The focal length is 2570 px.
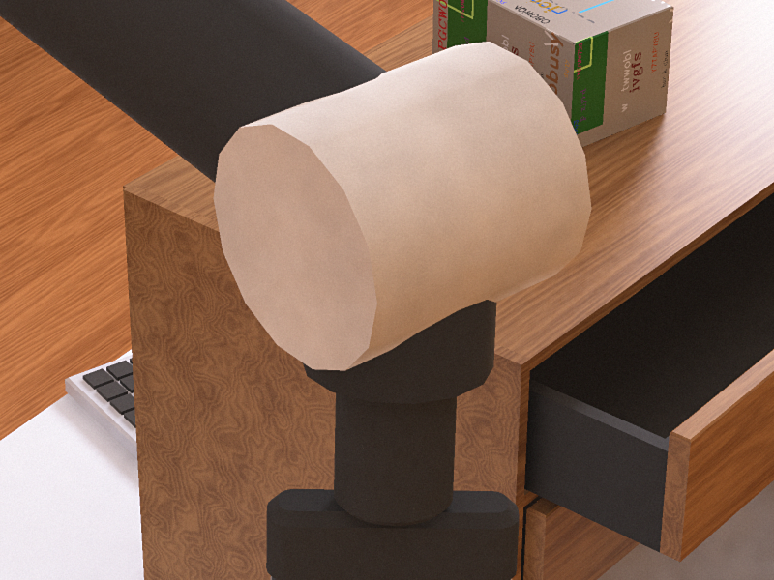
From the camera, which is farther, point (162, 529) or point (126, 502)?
point (126, 502)

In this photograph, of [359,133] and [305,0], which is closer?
[359,133]

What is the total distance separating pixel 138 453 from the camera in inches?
58.29

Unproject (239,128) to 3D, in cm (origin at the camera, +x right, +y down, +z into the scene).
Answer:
(-5.7, -6.3, 99.7)

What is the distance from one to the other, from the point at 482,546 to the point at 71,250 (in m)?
2.133

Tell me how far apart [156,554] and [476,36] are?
357 mm

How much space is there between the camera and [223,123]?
103.1cm

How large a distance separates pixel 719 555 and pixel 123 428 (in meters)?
0.453

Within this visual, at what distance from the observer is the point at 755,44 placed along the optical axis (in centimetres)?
154.1

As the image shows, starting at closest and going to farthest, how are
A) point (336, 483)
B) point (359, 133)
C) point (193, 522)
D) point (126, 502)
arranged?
point (359, 133) → point (336, 483) → point (193, 522) → point (126, 502)

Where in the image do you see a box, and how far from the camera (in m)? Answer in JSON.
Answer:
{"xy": [577, 52], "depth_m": 1.394}

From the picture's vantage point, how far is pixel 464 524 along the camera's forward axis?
3.507ft

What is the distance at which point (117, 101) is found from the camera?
3.550 ft

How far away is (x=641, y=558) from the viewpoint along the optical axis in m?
1.519

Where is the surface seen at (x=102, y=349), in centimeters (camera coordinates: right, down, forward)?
(-33.0, 6.9, 297.1)

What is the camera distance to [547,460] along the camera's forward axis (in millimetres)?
1283

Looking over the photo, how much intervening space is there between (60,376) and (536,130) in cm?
197.2

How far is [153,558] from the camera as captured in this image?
1.515 m
